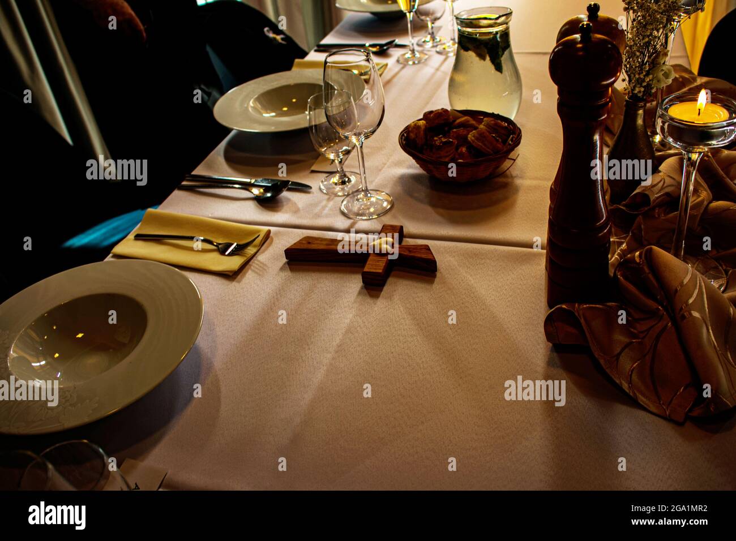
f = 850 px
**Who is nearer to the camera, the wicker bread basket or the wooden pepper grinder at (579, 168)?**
wooden pepper grinder

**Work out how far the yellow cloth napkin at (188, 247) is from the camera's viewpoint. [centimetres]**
117.3

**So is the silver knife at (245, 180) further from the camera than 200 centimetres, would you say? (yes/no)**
no

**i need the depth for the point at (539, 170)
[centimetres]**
124.3

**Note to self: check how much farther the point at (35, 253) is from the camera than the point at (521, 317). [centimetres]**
51.0

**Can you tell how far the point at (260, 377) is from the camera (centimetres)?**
97.3

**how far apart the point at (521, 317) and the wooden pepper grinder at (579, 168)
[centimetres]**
19.2

